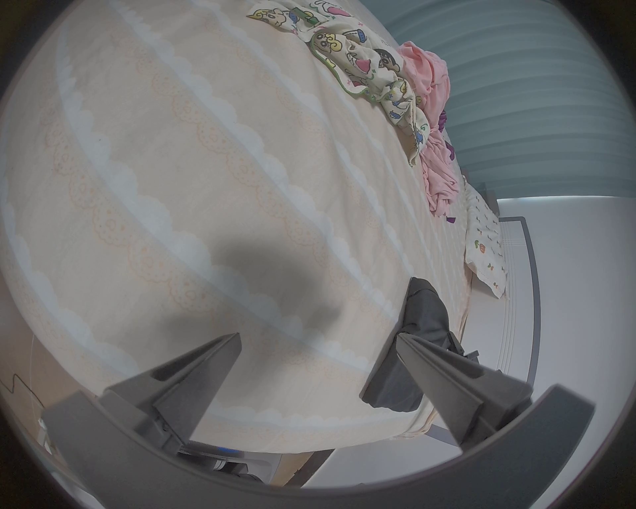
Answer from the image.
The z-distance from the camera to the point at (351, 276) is 0.164 m.
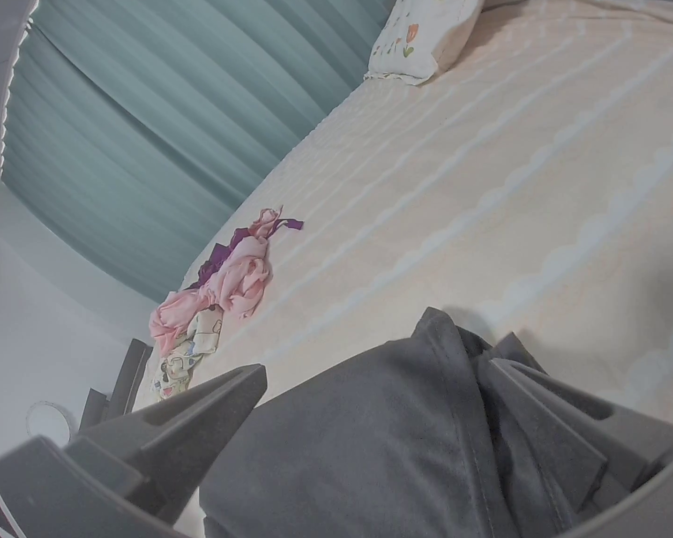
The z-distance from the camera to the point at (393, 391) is 0.118 m.
